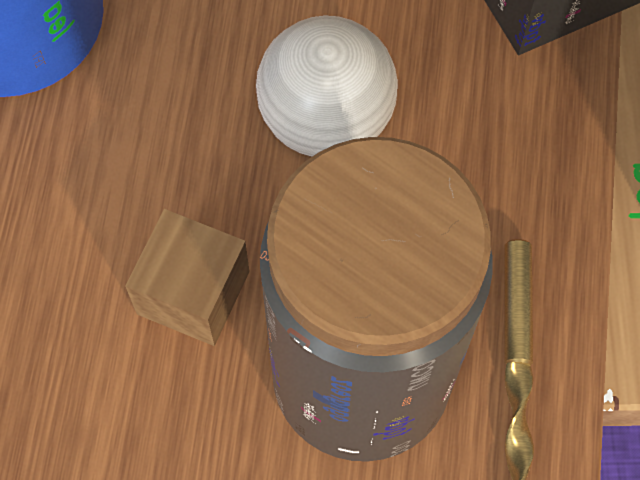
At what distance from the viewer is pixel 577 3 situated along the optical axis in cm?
53.7

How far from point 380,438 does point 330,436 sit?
19 mm

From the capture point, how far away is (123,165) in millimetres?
538

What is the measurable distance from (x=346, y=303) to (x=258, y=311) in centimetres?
15.9

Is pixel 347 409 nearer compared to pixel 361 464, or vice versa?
pixel 347 409

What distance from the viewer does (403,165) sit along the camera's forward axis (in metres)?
0.375

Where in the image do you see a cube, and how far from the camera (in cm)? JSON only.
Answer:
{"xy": [188, 277], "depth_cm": 48.3}

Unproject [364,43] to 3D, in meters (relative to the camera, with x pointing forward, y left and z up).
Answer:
(0.500, -0.017, 0.076)

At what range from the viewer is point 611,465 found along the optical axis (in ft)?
4.237

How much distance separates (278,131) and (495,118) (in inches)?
3.86

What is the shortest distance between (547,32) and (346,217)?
0.217 m

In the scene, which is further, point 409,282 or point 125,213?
point 125,213

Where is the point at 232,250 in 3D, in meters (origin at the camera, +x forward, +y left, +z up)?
(0.487, 0.033, -0.004)

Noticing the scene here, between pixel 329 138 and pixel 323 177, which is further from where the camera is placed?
pixel 329 138

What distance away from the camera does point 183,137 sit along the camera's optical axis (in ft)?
1.780

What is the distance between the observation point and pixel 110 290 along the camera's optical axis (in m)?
0.517

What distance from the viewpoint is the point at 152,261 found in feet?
1.593

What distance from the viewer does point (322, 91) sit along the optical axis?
0.491 meters
